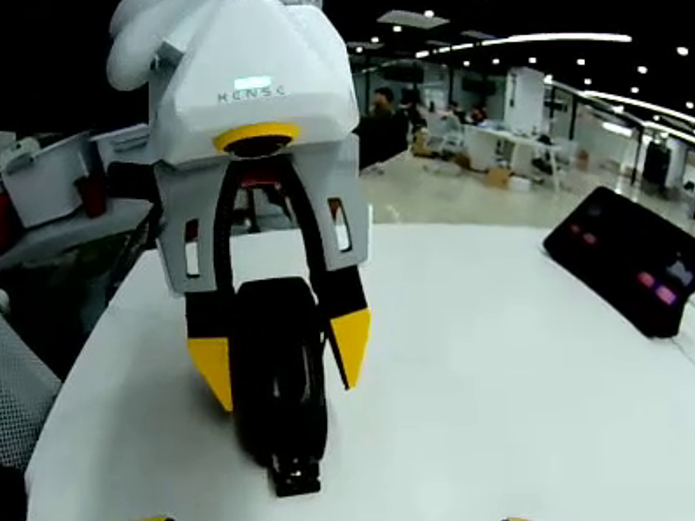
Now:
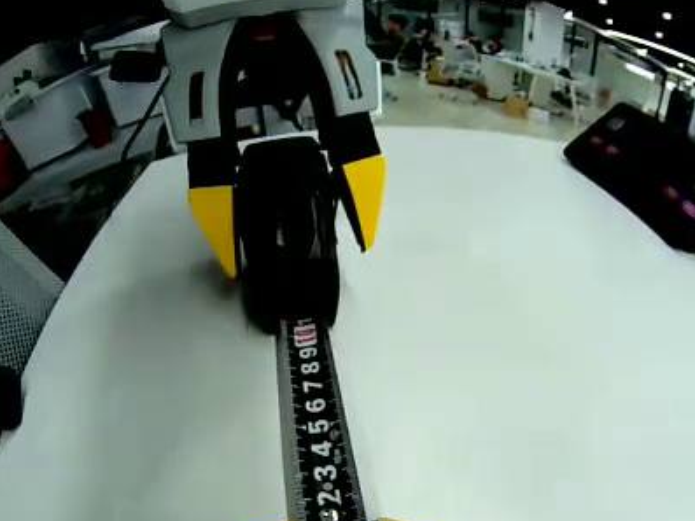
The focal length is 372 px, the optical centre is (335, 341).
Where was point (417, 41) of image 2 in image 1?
[403, 112]
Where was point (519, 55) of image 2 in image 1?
[500, 123]
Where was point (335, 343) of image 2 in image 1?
[324, 472]
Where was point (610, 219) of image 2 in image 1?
[588, 314]
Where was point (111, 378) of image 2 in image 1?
[112, 489]
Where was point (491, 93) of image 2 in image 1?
[473, 164]
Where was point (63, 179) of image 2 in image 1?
[58, 244]
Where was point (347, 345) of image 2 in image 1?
[335, 470]
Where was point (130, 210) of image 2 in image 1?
[126, 304]
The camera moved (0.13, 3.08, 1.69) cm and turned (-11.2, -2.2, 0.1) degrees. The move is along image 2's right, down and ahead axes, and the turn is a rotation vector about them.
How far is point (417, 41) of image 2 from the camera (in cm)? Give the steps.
Same point in image 1: (403, 112)
Lens distortion: too large to triangulate
Depth: about 364.2 cm
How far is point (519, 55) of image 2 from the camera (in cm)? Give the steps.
Same point in image 1: (500, 123)
Lens distortion: too large to triangulate
Depth: about 321.7 cm
